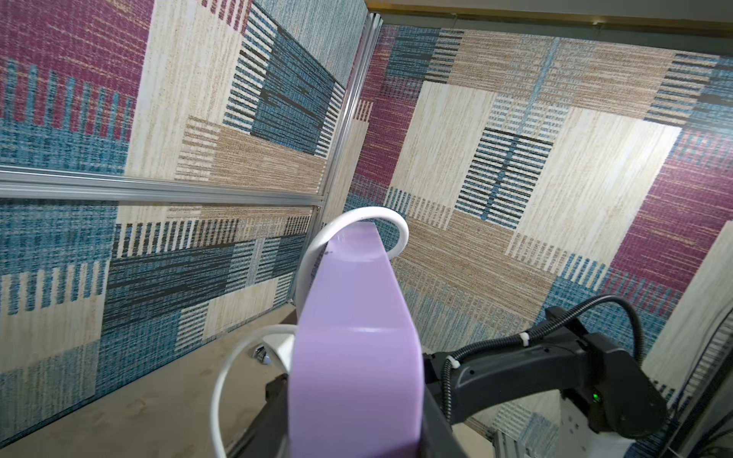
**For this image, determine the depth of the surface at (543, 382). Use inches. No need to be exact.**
13 in, roughly.

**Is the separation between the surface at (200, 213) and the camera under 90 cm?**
yep

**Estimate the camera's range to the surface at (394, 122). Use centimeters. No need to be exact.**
It's 79 cm away.

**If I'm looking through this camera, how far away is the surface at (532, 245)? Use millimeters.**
Maybe 648 mm.

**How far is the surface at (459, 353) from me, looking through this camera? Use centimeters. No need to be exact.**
That's 34 cm.

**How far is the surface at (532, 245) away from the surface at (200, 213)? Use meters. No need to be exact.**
Close to 0.78 m.

